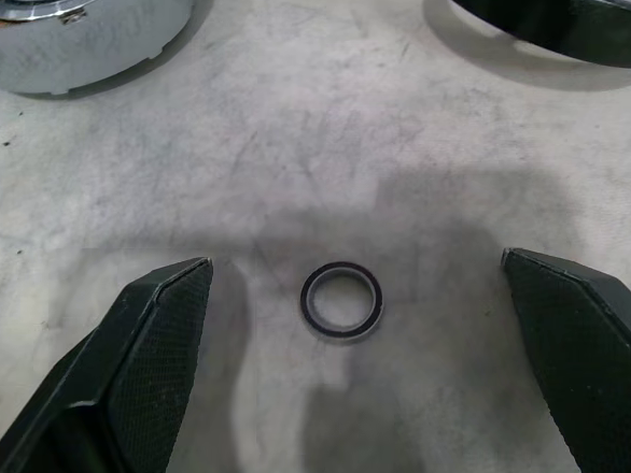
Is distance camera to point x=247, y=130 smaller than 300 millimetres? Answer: yes
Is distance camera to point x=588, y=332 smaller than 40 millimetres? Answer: no
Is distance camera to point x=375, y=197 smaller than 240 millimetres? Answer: yes
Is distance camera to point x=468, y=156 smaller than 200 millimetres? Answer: yes
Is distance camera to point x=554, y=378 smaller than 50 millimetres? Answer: no
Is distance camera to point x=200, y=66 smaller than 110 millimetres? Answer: no
